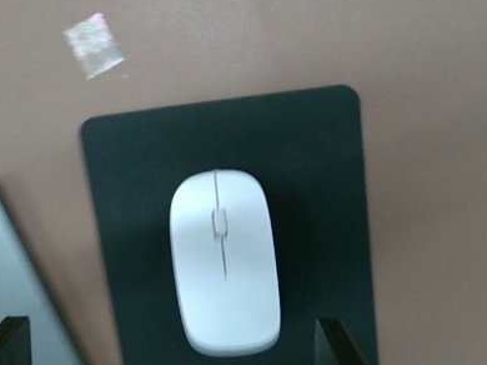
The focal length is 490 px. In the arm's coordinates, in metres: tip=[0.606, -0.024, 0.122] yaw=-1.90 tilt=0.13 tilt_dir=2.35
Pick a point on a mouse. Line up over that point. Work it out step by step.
Mouse: at (224, 261)
Where the gripper would land: (199, 212)
Error right in the image ≈ 0.014 m
Error up in the image ≈ -0.028 m
Image right, in the arm's axes = (cos(yaw), sin(yaw)) = (cos(-1.90), sin(-1.90)) = (-0.323, -0.946)
Image up, in the arm's axes = (-sin(yaw), cos(yaw)) = (0.946, -0.323)
Move = error right * image right + error up * image up = 0.014 * (-0.323, -0.946) + (-0.028) * (0.946, -0.323) = (-0.031, -0.004) m
Goal = tip + move = (0.606, -0.024) + (-0.031, -0.004) = (0.575, -0.028) m
Length of the move = sqrt((-0.031)^2 + (-0.004)^2) = 0.031 m
Lined up before moving (within 0.02 m)? 0.031 >= 0.02, so no
